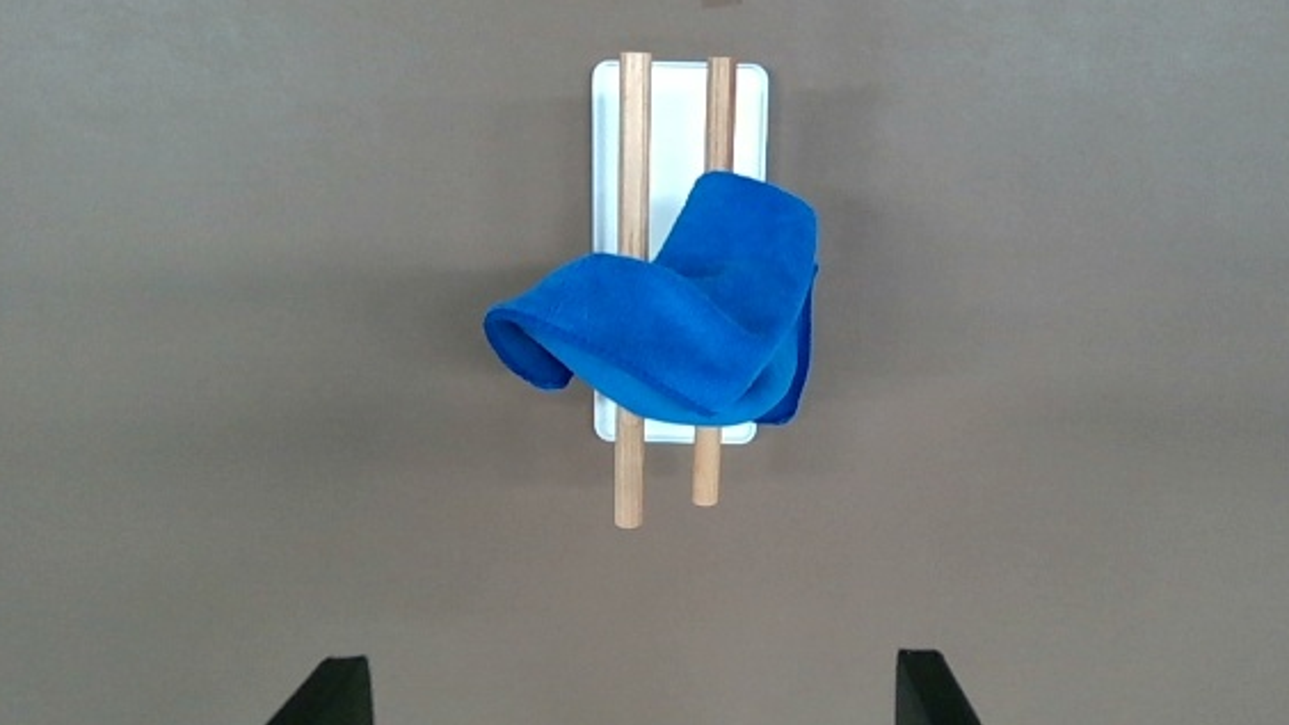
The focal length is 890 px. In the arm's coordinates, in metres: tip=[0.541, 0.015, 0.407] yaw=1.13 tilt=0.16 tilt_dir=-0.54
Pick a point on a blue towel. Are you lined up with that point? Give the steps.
Blue towel: at (695, 337)
Going straight down, the gripper lands at: (679, 346)
Error right in the image ~ 0.007 m
Error up in the image ~ 0.003 m
Image right, in the arm's axes = (cos(yaw), sin(yaw)) = (cos(1.13), sin(1.13)) = (0.427, 0.904)
Image up, in the arm's axes = (-sin(yaw), cos(yaw)) = (-0.904, 0.427)
Move = error right * image right + error up * image up = 0.007 * (0.427, 0.904) + 0.003 * (-0.904, 0.427) = (0.000, 0.008) m
Goal = tip + move = (0.541, 0.015) + (0.000, 0.008) = (0.541, 0.023) m
Length of the move = sqrt(0.000**2 + 0.008**2) = 0.008 m
Lined up (within 0.02 m)? 0.008 < 0.02, so yes
